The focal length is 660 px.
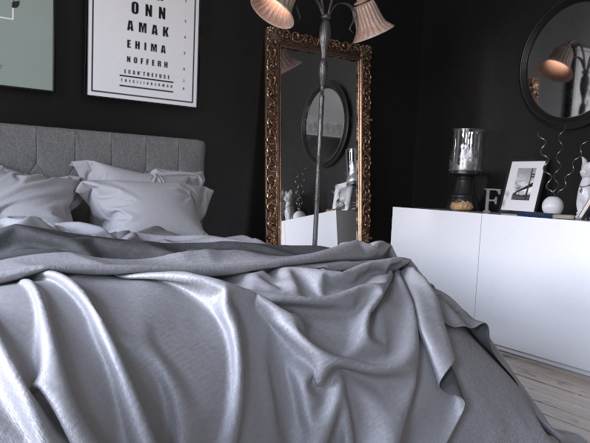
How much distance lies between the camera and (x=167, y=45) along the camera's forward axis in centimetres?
462

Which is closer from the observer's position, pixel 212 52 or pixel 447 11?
pixel 212 52

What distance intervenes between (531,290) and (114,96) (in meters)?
2.97

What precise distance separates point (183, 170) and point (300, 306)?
2603 mm

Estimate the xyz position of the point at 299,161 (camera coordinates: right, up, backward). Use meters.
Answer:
(0.04, 0.46, -5.15)

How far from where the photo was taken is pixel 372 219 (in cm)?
570

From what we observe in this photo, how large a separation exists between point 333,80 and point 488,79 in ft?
4.01

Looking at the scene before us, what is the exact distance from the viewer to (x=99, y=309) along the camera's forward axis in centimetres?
192

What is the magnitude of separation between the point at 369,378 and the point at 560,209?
8.53ft

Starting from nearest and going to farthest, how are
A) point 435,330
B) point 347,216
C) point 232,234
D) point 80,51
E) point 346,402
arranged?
point 346,402 → point 435,330 → point 80,51 → point 232,234 → point 347,216

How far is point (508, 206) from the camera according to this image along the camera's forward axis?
4.84 m

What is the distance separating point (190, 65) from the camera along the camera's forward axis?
4.71 m

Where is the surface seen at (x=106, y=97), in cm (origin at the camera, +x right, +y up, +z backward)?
(-125, 82, -442)

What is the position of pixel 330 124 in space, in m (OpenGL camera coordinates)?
(0.29, 0.78, -5.31)

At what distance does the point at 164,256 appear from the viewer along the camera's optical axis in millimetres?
2411

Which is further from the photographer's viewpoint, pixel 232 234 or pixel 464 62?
pixel 464 62

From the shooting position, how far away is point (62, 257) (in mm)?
2216

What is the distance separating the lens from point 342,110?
537 cm

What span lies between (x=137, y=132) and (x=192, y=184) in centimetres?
52

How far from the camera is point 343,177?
536 cm

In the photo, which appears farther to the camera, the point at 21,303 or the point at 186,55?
the point at 186,55

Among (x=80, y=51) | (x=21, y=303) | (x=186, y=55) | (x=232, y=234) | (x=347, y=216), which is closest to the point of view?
(x=21, y=303)

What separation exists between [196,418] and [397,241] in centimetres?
345
